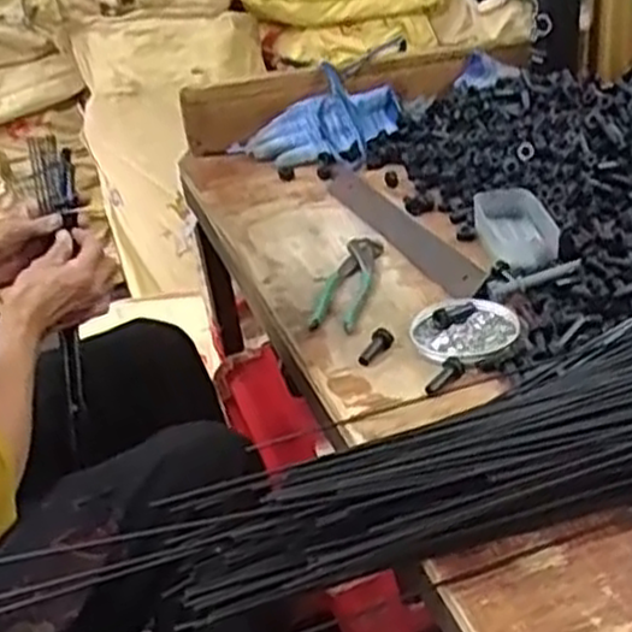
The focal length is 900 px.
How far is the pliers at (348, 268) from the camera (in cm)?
84.4
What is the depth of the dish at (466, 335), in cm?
76.6
